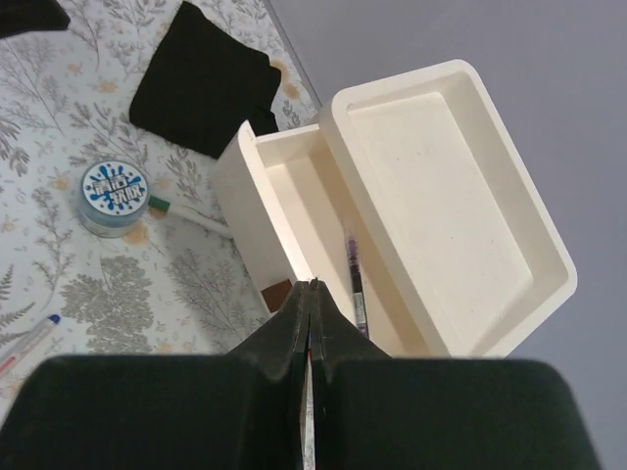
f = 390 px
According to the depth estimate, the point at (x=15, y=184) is 399 millimetres from the camera.
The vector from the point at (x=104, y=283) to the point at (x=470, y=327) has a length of 379 millimetres.
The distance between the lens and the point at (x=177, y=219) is 479 millimetres.
